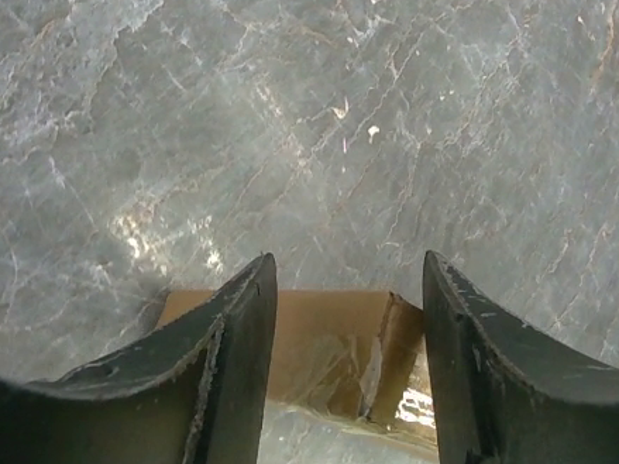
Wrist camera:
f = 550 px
Prompt: Now find how far the surface at (530, 150) is from the surface at (478, 153).
[a] 6.3 cm
[b] 3.2 cm
Response: a

Prompt: Depth estimate for the surface at (236, 24), please.
[a] 136.5 cm
[b] 25.7 cm
[c] 78.2 cm
[d] 44.8 cm
Response: b

Prompt: How far into the scene is the surface at (203, 71), counting from the camera?
[a] 12.7 cm
[b] 24.8 cm
Response: b

Prompt: 10 cm — is the surface at (181, 381) closer than that to the camera?
[a] No
[b] Yes
Response: b

Prompt: If I'm looking through this camera, how far away is the surface at (478, 153)?
[a] 25.4 cm
[b] 36.2 cm
[c] 12.5 cm
[d] 17.8 cm
Response: b

Prompt: The surface at (143, 103): more than 11 cm from the lens or not?
[a] No
[b] Yes
Response: b

Prompt: The surface at (140, 365) and the surface at (530, 150): which one is nearer to the camera?
[a] the surface at (140, 365)
[b] the surface at (530, 150)
Response: a

